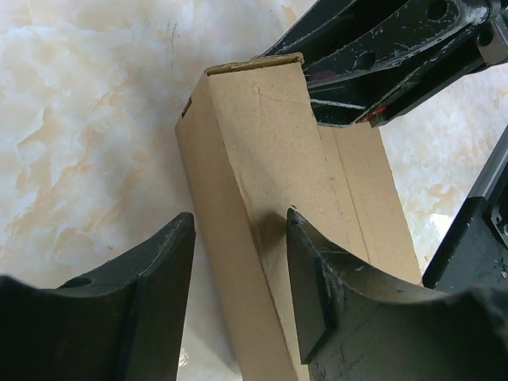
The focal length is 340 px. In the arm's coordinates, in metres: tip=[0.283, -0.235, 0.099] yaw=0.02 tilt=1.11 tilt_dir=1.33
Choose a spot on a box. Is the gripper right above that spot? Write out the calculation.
Box: pixel (258, 155)
Going straight down, the gripper lands at: (238, 220)
Gap right in the picture ≈ 0.005 m
Gap up in the picture ≈ 0.028 m
Picture right, in the arm's axes = (cos(yaw), sin(yaw)) = (cos(0.02), sin(0.02)) = (1.000, 0.020)
Picture up, in the arm's axes = (-sin(yaw), cos(yaw)) = (-0.020, 1.000)
Move = gap right × picture right + gap up × picture up = 0.005 × (1.000, 0.020) + 0.028 × (-0.020, 1.000) = (0.004, 0.028) m
Goal = tip + move = (0.283, -0.235) + (0.004, 0.028) = (0.287, -0.207) m
Length of the move = √(0.004² + 0.028²) = 0.028 m
Lined up (within 0.02 m)? 0.028 ≥ 0.02, so no
